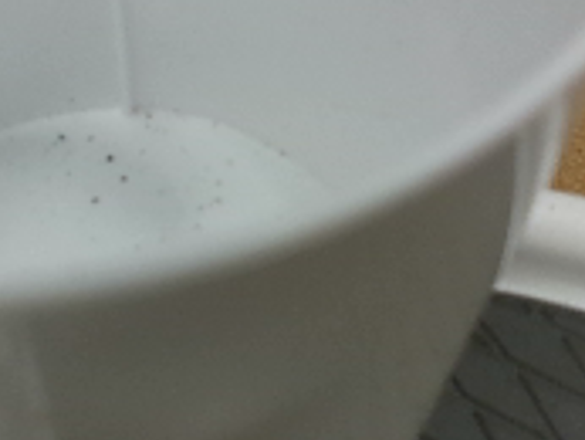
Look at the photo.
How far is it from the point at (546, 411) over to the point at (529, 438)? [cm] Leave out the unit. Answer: 0.5
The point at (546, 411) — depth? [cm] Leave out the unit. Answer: 16.4
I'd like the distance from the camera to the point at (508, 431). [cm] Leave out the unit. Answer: 16.2
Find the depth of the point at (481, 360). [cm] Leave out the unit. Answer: 16.9
